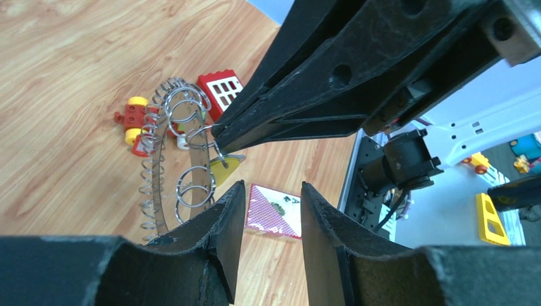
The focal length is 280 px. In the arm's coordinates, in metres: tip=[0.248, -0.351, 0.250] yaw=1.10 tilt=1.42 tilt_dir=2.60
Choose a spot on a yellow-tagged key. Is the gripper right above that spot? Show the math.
Yellow-tagged key: pixel (222, 172)
Where the gripper would land: (189, 254)
Error right in the picture ≈ -0.024 m (measured parallel to the ground, though from here the point appears right of the landing spot)
Error up in the picture ≈ 0.012 m
Picture right, in the arm's axes = (cos(yaw), sin(yaw)) = (cos(1.10), sin(1.10)) = (0.454, 0.891)
Picture up, in the arm's axes = (-sin(yaw), cos(yaw)) = (-0.891, 0.454)
Move = error right × picture right + error up × picture up = -0.024 × (0.454, 0.891) + 0.012 × (-0.891, 0.454) = (-0.022, -0.016) m
Target = tip + move = (0.248, -0.351) + (-0.022, -0.016) = (0.226, -0.367) m
Length of the move = √((-0.022)² + (-0.016)²) = 0.027 m
Lined up (within 0.02 m)? 0.027 ≥ 0.02, so no
